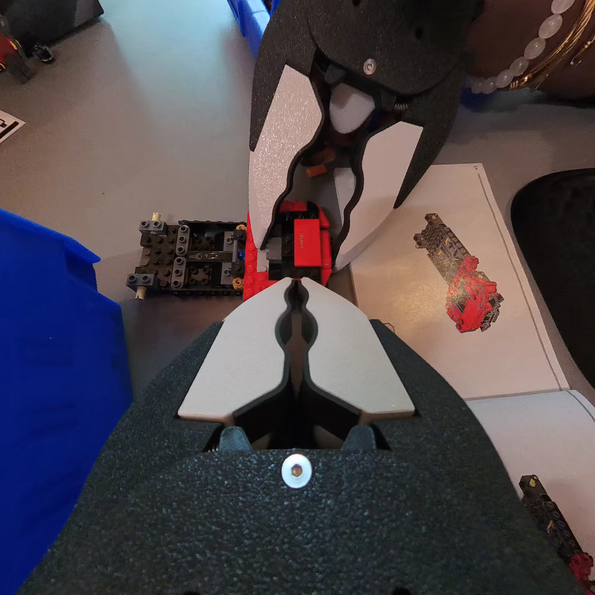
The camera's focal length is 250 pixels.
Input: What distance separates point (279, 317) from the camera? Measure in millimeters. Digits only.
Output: 97
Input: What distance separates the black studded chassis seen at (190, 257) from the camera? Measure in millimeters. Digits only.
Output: 171
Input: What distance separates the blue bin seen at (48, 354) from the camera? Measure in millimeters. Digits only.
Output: 88
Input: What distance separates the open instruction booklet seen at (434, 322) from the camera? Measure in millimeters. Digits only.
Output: 170
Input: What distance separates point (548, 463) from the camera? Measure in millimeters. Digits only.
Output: 136
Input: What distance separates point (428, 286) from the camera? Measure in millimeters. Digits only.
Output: 178
